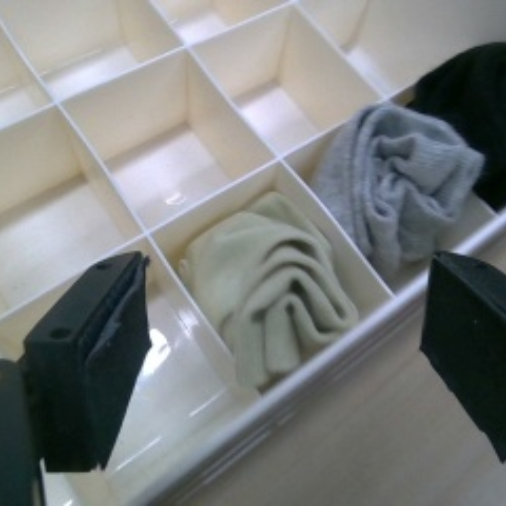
Query: For someone behind the camera facing the same way, is the organiser located at (36,135) on their left-hand side?
Result: Yes
Query: Nudging the grey sock located at (399,169) so it sits nearer the image's vertical centre line means moving it which way, left or right?
Result: Left
